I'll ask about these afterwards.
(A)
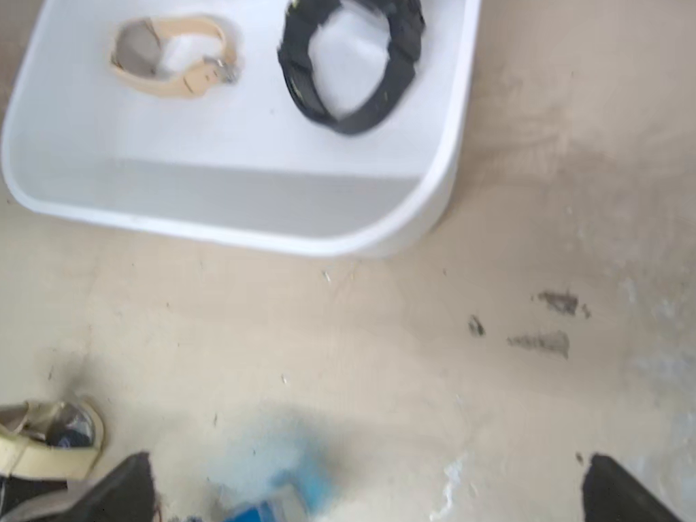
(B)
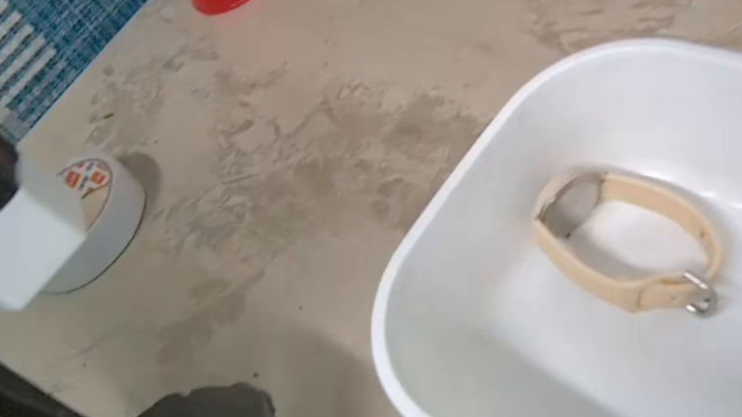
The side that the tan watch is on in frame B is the right.
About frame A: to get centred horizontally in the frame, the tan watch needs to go right.
